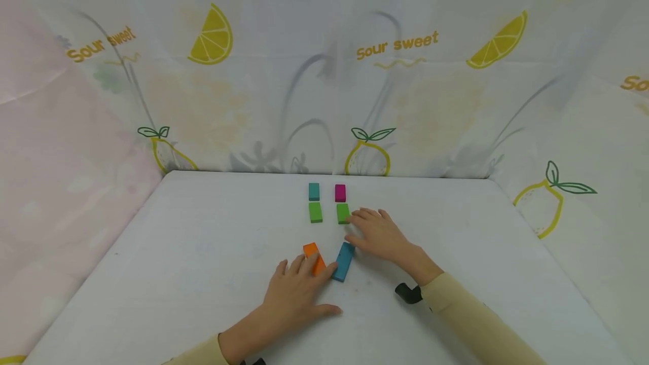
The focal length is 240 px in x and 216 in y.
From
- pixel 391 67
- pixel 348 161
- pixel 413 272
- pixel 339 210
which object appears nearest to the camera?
pixel 413 272

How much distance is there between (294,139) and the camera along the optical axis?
633 mm

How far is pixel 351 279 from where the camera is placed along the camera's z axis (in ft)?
1.564

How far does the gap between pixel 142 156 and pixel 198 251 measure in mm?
324

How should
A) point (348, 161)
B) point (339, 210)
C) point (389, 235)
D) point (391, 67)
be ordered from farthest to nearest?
point (348, 161), point (339, 210), point (391, 67), point (389, 235)

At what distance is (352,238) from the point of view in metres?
0.493

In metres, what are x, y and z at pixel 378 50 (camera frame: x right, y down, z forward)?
(0.097, -0.301, 0.489)

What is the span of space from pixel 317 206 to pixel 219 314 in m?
0.312

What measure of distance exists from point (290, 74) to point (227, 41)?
134 mm

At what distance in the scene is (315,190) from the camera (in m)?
0.644

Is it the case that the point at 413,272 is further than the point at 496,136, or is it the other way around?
the point at 496,136

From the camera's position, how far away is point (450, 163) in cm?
68.4

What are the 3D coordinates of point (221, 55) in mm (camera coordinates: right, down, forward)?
(-222, -287, 486)

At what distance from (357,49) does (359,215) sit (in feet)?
1.241

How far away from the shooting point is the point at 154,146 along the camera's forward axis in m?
0.658

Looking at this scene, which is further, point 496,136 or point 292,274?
point 496,136

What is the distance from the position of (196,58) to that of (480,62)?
0.578 m

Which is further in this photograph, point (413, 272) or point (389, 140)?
point (389, 140)

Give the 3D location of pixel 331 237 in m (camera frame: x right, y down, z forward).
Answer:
(0.002, 0.141, 0.547)

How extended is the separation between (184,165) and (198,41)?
0.383 meters

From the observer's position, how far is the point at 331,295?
45.2cm

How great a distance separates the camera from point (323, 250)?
516 millimetres

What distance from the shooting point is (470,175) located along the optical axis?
0.712m
